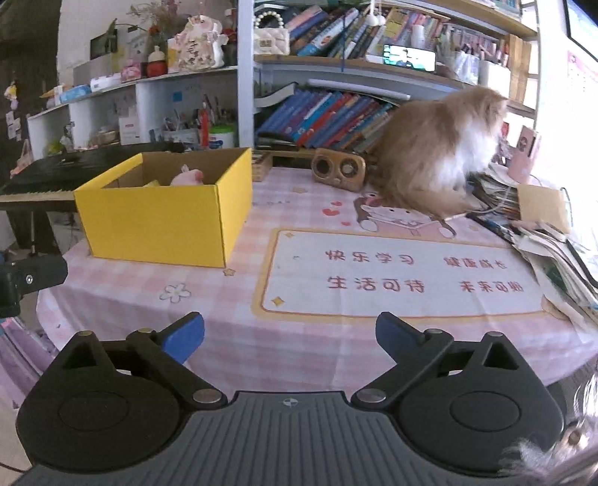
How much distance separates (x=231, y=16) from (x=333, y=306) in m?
0.89

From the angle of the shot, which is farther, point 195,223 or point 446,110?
point 446,110

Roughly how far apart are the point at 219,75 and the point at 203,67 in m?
0.32

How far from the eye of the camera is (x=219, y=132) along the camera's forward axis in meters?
0.82

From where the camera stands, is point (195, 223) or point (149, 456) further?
point (195, 223)

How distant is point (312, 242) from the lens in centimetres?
43.0

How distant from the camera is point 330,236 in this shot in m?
0.45

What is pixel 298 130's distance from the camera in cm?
79.9

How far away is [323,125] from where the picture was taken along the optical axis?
78.3cm

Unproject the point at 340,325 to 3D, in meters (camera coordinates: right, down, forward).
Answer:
(0.056, 0.083, 0.289)

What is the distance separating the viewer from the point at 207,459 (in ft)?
0.12

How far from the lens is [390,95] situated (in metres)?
0.69

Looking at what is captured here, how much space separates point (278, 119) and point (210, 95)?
36.8 centimetres

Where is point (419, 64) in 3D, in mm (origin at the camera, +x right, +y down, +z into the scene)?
(362, -506, 585)

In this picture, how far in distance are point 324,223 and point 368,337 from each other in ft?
0.82

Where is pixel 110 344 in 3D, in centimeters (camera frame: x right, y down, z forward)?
(-5.9, 3.2, 7.5)

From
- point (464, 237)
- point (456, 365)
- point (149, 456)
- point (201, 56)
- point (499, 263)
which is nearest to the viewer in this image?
point (149, 456)

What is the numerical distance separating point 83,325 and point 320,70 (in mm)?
885

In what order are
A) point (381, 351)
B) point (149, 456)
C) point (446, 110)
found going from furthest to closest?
point (446, 110)
point (381, 351)
point (149, 456)

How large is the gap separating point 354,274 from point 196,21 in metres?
0.78

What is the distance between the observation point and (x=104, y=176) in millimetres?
380

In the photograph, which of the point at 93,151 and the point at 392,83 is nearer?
the point at 392,83

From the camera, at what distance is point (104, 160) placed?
0.74 m
